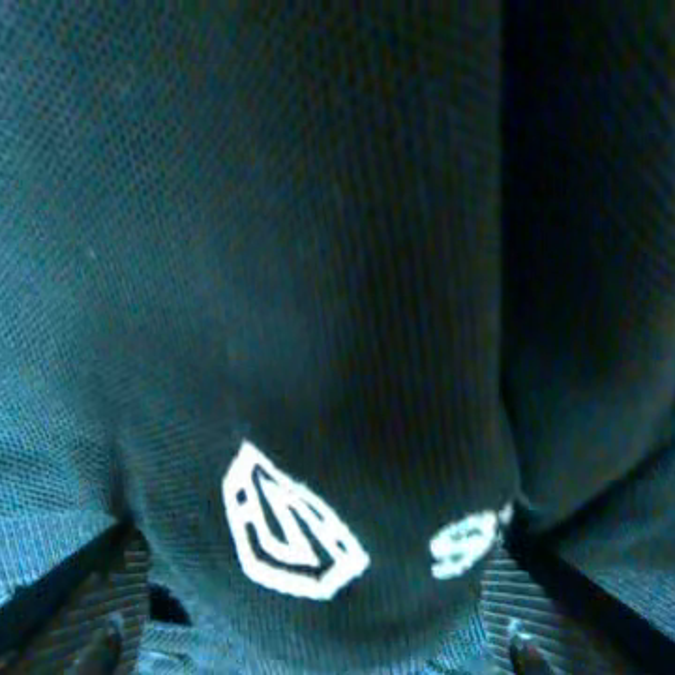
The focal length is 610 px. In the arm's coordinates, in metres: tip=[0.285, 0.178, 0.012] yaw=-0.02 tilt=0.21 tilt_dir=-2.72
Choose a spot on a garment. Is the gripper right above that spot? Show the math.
Garment: at (150, 194)
Spot straight below the gripper: (311, 557)
Gap right in the image: about -0.019 m
Gap up in the image: about 0.057 m
Image right, in the arm's axes = (cos(yaw), sin(yaw)) = (cos(-0.02), sin(-0.02)) = (1.000, -0.020)
Image up, in the arm's axes = (-sin(yaw), cos(yaw)) = (0.020, 1.000)
Move = gap right * image right + gap up * image up = -0.019 * (1.000, -0.020) + 0.057 * (0.020, 1.000) = (-0.018, 0.057) m
New position = tip + move = (0.285, 0.178) + (-0.018, 0.057) = (0.267, 0.235) m
Length of the move = sqrt((-0.018)^2 + 0.057^2) = 0.060 m
Lined up (within 0.02 m)? 0.060 >= 0.02, so no
